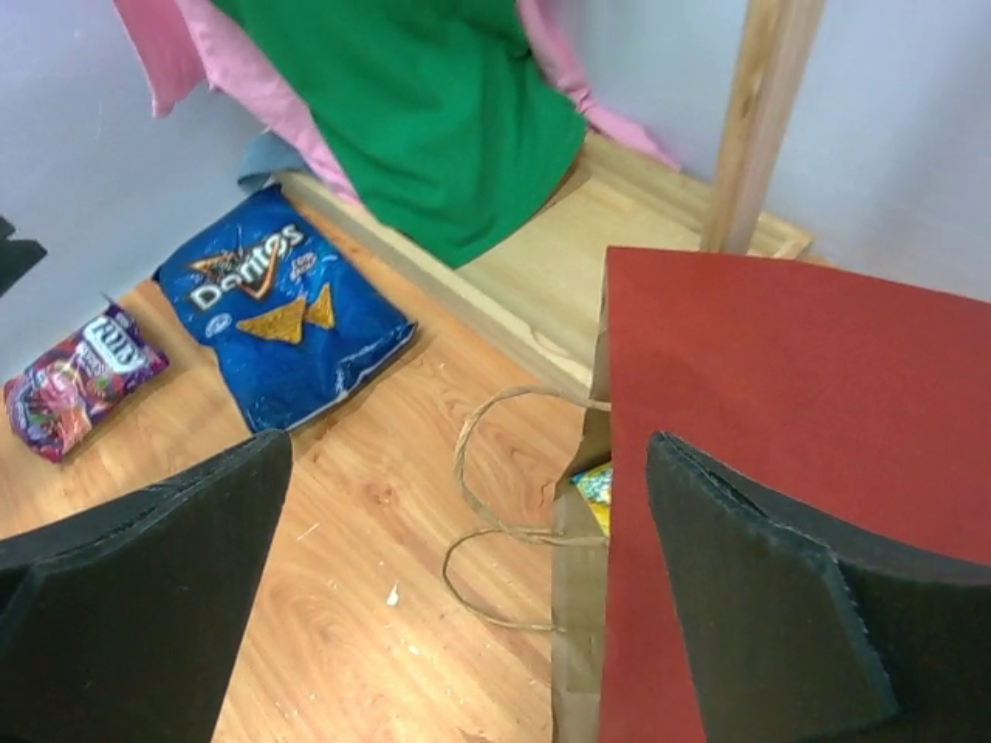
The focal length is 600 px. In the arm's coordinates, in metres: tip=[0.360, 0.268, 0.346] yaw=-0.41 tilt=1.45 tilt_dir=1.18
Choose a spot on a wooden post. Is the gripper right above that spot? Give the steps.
Wooden post: pixel (779, 30)
Spot straight below the gripper: (541, 649)
Error right in the image ≈ 0.136 m
Error up in the image ≈ 0.215 m
Image right, in the arm's axes = (cos(yaw), sin(yaw)) = (cos(-0.41), sin(-0.41)) = (0.917, -0.399)
Image up, in the arm's axes = (-sin(yaw), cos(yaw)) = (0.399, 0.917)
Move = error right × image right + error up × image up = 0.136 × (0.917, -0.399) + 0.215 × (0.399, 0.917) = (0.210, 0.143) m
Goal = tip + move = (0.360, 0.268) + (0.210, 0.143) = (0.570, 0.411) m
Length of the move = √(0.210² + 0.143²) = 0.254 m
Lined up (within 0.02 m)? 0.254 ≥ 0.02, so no
